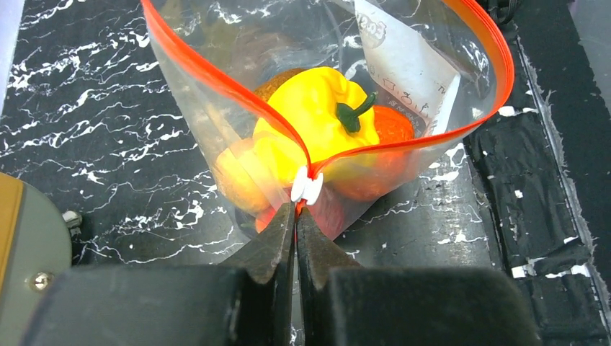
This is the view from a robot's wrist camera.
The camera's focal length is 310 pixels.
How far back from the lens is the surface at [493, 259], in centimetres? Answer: 29.4 cm or so.
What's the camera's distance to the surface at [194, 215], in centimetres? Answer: Looks like 38.5 cm.
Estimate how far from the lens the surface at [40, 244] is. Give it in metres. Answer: Estimated at 0.353 m.
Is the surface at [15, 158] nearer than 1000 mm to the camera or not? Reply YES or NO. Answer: YES
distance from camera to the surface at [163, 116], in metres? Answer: About 0.438 m from the camera.
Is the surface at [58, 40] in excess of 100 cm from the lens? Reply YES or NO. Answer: NO
